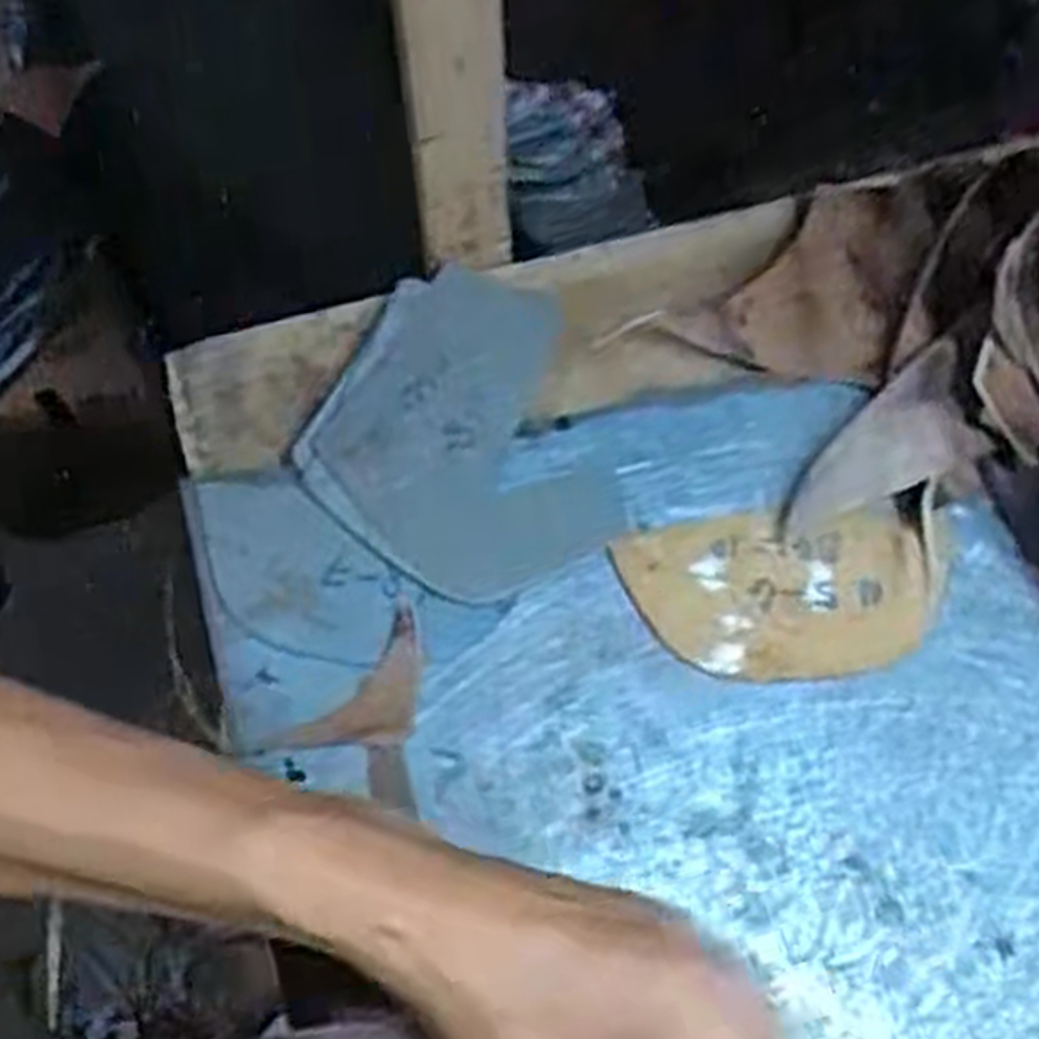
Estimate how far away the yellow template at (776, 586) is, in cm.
51.9
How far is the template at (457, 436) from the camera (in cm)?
54.8
